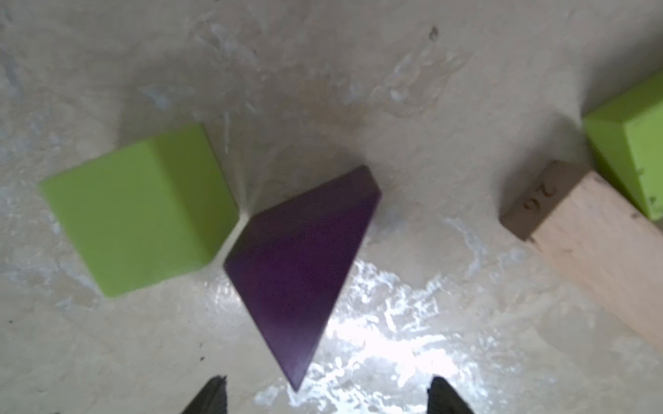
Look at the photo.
- The purple wedge at x=301, y=268 vs pixel x=385, y=151, which is nearer the lens? Use a full sentence.
- Depth-wise, of the purple wedge at x=301, y=268 and pixel x=385, y=151, the nearer is the purple wedge at x=301, y=268.
- Quick sanity check: the green cube at x=142, y=207 more than 0.05 meters out from the camera?
- Yep.
- how far is the purple wedge at x=301, y=268 from pixel x=93, y=255 in real life
Answer in m. Use a full sentence.
- The segment joining pixel x=93, y=255 and the purple wedge at x=301, y=268 has a length of 0.049 meters.
- distance from camera to pixel x=337, y=248? Answer in m. Tell me briefly.
- Pixel x=337, y=248 appears at a camera distance of 0.076 meters.
- depth of pixel x=411, y=125
Answer in m. Tell me briefly.
- In camera coordinates, pixel x=411, y=125 has a depth of 0.095 meters.
- How far is the green cube at x=142, y=207 from pixel x=385, y=151? Answer in m. Tell me briefly.
- Straight-line distance, the green cube at x=142, y=207 to pixel x=385, y=151: 0.065 meters.
- i need the depth for pixel x=93, y=255
Answer in m. Tell me briefly.
- Pixel x=93, y=255 has a depth from the camera of 0.076 meters.
- Estimate the camera's range to pixel x=295, y=329. Answer in m. Tell me briefly.
- Pixel x=295, y=329 is at a depth of 0.083 meters.
